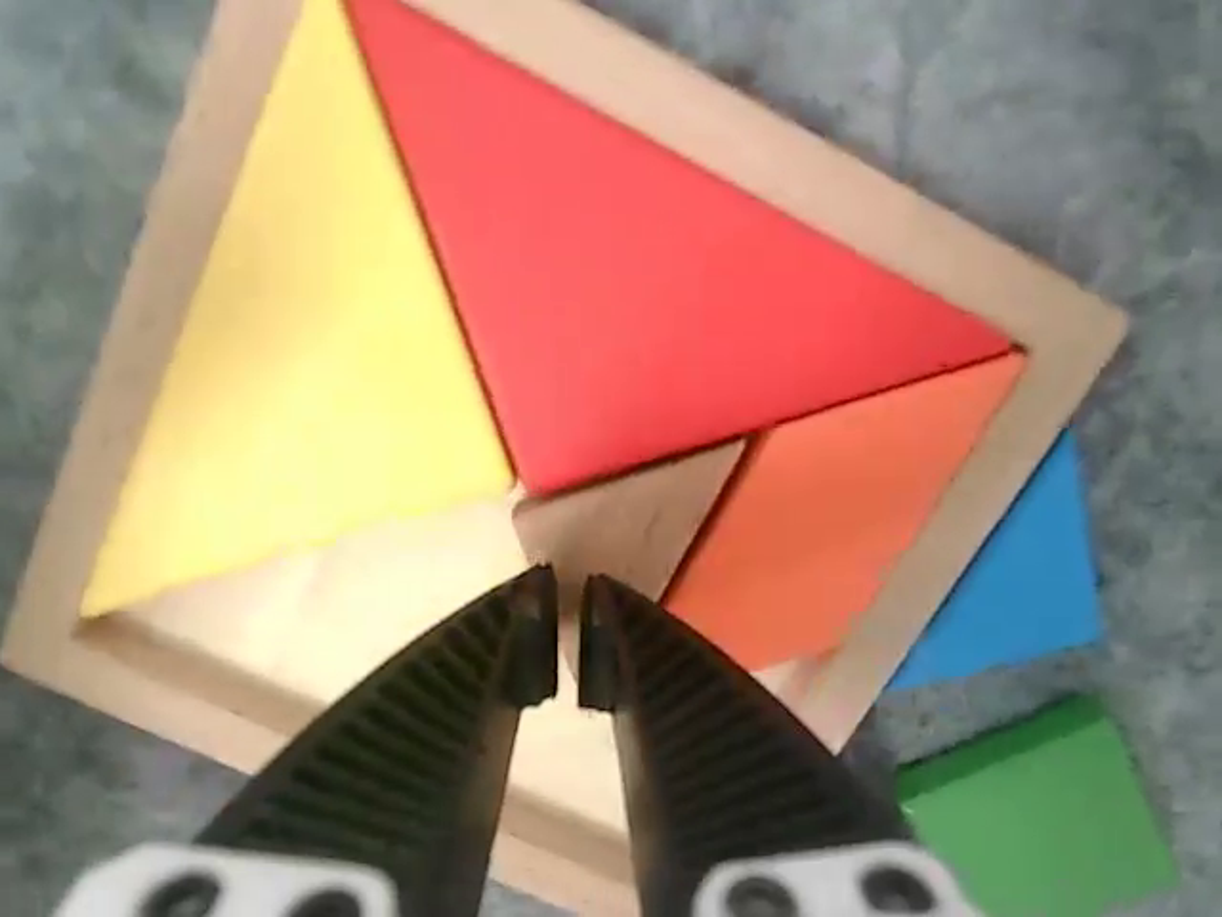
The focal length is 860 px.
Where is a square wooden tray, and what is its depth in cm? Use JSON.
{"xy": [1070, 327], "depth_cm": 11.4}
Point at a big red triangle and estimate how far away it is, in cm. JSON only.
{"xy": [632, 287], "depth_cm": 11.2}
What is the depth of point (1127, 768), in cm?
13.4
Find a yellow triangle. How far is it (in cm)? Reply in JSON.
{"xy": [306, 400], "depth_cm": 11.8}
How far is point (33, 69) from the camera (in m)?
0.116
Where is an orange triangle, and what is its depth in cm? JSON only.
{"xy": [841, 516], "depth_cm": 12.1}
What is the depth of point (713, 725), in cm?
9.5
